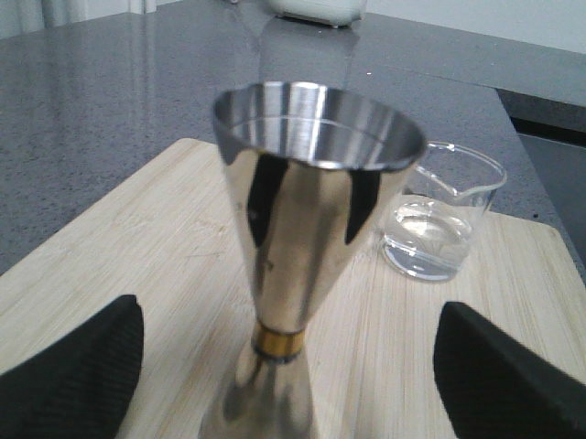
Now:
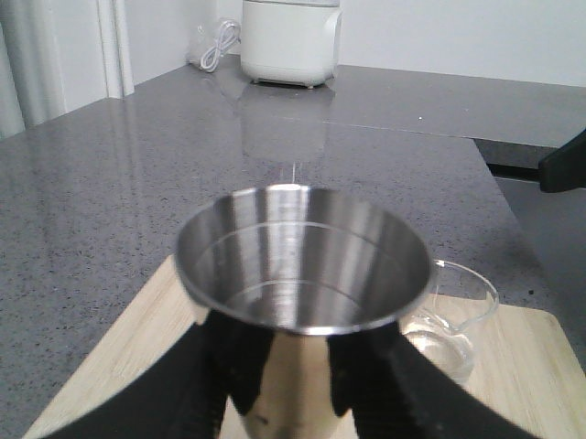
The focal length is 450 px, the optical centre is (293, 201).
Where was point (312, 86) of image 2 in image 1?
[337, 26]
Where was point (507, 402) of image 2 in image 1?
[499, 290]
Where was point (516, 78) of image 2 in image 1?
[549, 42]
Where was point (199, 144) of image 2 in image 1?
[216, 60]
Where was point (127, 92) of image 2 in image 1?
[149, 10]
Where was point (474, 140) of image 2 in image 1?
[496, 89]
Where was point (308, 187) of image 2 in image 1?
moved
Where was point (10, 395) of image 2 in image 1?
[14, 232]
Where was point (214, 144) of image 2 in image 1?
[232, 63]
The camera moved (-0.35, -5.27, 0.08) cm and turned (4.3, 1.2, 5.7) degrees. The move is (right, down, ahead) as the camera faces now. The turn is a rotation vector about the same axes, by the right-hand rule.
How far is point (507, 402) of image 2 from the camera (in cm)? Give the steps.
Match in image 1: (499, 290)
Lens distortion: small
With the camera's turn undone = (499, 290) rotated by (-4.3, -1.2, -5.7) degrees = (500, 304)
Shift in y = 304 − 402 = -98 px
Pixels from centre = 304 − 201 = 103 px
Depth = (focal length × move down − pixels from centre × move ahead) / shift = (450 × (-5.27) − 103 × 0.08) / (-98) = (-2371.5 − 8.24) / (-98) = -2379.74 / (-98) = 24.3 cm
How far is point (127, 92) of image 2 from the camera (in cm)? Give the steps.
Match in image 1: (149, 10)
Lens distortion: small
With the camera's turn undone = (149, 10) rotated by (-4.3, -1.2, -5.7) degrees = (126, 63)
Shift in y = 63 − 92 = -29 px
Pixels from centre = 63 − 201 = -138 px
Depth = (focal length × move down − pixels from centre × move ahead) / shift = (450 × (-5.27) − (-138) × 0.08) / (-29) = (-2371.5 − (-11.04)) / (-29) = -2360.46 / (-29) = 81.4 cm
